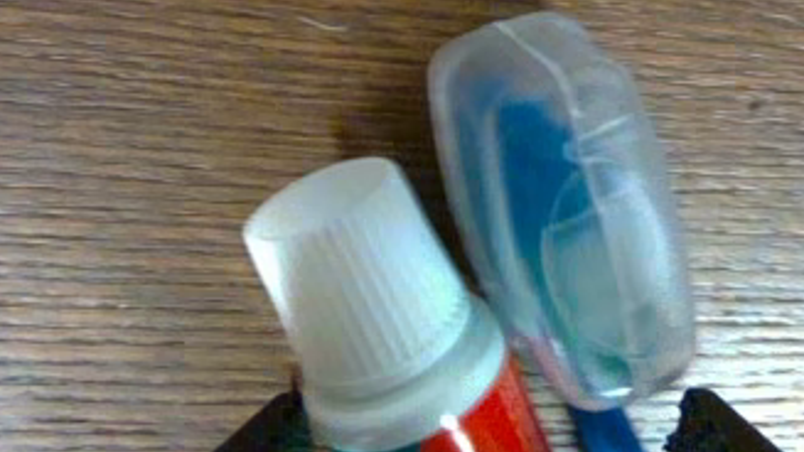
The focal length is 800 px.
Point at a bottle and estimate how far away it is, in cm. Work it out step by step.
Location: (414, 391)
Edges: (325, 442), (509, 360)
Size in the image = sqrt((509 - 325)^2 + (442 - 360)^2) = 201 px
Actual size ≈ 2.1 cm
Distance from the camera = focal length * actual size / size in the image = 800 * 2.1 / 201 = 8.4 cm
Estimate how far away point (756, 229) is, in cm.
10.1
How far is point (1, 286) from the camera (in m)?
0.09
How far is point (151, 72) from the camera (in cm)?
8.4
